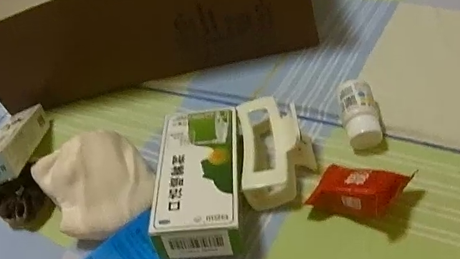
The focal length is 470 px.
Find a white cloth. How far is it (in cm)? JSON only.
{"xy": [96, 177], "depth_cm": 33.0}
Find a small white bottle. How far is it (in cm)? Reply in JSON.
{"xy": [359, 110], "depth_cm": 31.8}
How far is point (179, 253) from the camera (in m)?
0.29
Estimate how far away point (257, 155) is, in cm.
31.8
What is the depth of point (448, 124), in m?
0.32
